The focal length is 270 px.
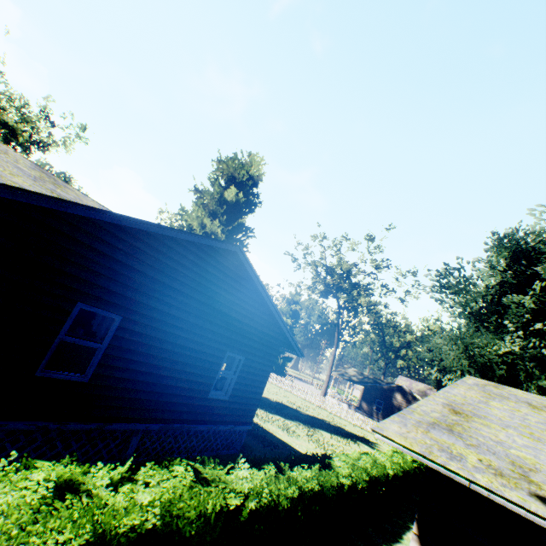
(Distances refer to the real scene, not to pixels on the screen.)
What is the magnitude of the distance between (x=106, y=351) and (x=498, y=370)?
4395 cm

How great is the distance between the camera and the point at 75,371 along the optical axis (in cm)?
952

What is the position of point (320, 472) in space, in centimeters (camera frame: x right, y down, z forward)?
(129, 542, 743)

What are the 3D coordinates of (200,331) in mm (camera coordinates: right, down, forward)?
(-2279, 1826, 8531)

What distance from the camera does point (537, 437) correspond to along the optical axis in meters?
5.32

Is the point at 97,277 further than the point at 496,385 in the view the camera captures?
No

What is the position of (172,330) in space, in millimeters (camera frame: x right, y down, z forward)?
(-2853, 1639, 7770)

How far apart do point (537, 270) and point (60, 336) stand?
68.2 feet

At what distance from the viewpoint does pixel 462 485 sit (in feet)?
15.4

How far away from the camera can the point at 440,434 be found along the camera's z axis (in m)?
4.89

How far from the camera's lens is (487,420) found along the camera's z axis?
582 cm

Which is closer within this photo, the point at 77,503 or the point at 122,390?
the point at 77,503

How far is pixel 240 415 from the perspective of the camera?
34.9 ft

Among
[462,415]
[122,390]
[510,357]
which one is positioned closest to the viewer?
[462,415]

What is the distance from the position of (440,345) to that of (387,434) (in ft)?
148

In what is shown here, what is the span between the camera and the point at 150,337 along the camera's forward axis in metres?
7.27

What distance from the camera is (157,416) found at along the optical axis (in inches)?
306

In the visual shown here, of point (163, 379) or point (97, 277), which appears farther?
point (163, 379)

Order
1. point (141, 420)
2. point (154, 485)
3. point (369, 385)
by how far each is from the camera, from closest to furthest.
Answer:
point (154, 485) → point (141, 420) → point (369, 385)

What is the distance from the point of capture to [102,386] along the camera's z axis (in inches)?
256

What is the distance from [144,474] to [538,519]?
531 cm

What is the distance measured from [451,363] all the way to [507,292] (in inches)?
1059

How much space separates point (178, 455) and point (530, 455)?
8.80 meters
